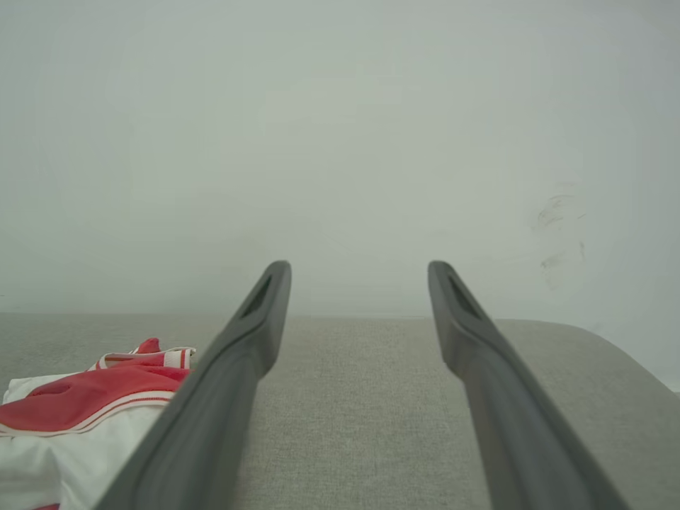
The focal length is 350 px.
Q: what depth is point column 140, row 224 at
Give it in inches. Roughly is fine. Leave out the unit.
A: 26
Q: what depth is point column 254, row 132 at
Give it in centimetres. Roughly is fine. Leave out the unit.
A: 59
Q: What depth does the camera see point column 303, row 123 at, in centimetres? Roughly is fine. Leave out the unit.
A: 58
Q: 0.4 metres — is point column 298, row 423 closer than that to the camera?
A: Yes.
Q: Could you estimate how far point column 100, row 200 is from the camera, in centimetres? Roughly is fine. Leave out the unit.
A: 64
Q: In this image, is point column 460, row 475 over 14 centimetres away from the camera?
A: Yes.
